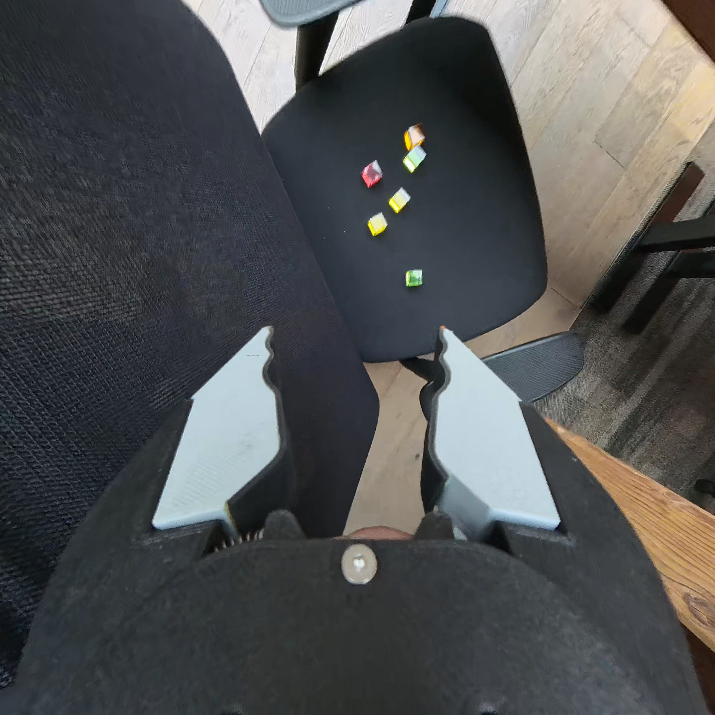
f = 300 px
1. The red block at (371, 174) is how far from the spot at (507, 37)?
85.4 centimeters
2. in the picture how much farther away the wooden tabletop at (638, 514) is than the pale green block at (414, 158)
12.7 centimeters
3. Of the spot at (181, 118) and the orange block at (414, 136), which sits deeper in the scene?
The orange block at (414, 136)
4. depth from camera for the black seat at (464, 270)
57.0 centimeters
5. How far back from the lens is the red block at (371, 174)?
50.8 centimeters
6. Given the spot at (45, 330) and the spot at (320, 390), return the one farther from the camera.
The spot at (320, 390)
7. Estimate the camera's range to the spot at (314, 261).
37.3 centimeters
